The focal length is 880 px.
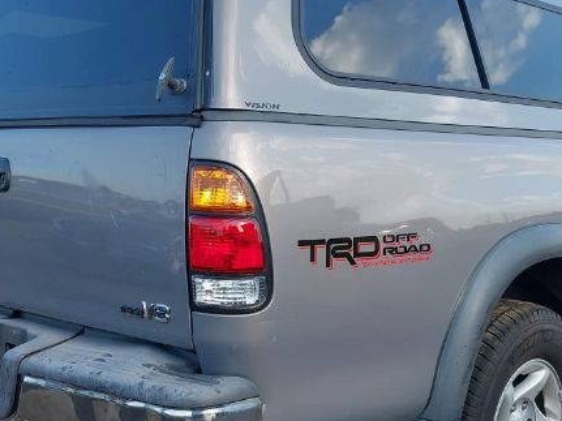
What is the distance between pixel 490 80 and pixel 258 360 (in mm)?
1475

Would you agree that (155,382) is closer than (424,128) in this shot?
Yes

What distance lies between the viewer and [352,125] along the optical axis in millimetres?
2525

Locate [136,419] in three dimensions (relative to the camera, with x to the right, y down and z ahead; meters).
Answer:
(-0.37, 0.53, 2.24)

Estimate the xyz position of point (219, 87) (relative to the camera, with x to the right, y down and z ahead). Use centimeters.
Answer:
(-15, -31, 230)

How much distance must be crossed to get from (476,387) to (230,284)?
1.00 meters

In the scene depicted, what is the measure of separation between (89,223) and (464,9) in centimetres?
154

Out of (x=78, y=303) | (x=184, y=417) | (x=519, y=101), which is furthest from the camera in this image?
(x=519, y=101)

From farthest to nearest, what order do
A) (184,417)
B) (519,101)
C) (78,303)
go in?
(519,101) > (78,303) > (184,417)

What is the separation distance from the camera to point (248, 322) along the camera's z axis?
2242mm

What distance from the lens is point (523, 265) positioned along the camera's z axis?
2.90m

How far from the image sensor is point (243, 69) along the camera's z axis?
92.4 inches

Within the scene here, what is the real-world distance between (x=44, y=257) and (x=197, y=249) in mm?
678

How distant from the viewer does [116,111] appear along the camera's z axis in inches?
101

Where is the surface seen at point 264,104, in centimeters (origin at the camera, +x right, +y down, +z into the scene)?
(-4, -27, 235)

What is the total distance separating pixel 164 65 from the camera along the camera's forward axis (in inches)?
97.7

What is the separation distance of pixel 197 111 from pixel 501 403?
4.84ft

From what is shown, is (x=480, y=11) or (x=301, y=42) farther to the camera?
(x=480, y=11)

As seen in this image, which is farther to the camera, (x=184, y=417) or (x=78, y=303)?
(x=78, y=303)

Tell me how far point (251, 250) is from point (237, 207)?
113mm

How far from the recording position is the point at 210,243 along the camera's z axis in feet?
7.37

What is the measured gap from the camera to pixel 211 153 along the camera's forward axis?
7.36 ft

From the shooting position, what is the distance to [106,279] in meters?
2.52
